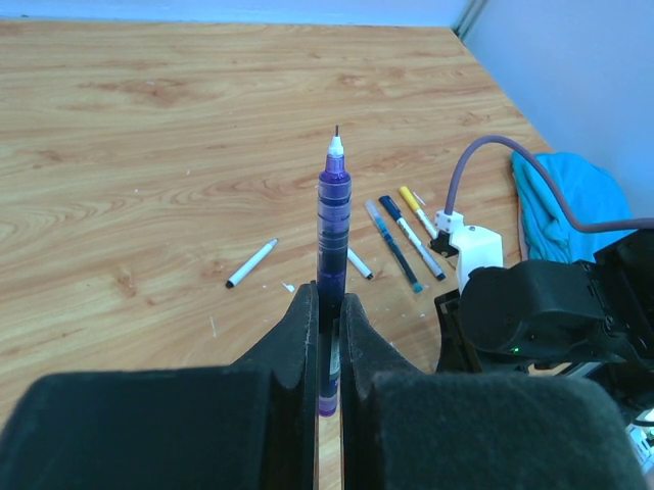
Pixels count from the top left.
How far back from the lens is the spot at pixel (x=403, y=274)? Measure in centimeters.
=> ~51.1 cm.
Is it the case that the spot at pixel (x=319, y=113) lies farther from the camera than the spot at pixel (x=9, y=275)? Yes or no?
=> Yes.
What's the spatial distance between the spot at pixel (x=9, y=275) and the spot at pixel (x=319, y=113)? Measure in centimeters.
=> ~44.2 cm.
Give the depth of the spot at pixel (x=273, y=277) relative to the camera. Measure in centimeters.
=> ~45.2 cm.
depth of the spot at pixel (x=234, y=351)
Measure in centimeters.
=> ~39.7 cm.
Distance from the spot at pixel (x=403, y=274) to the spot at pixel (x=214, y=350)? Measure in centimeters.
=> ~24.8 cm.
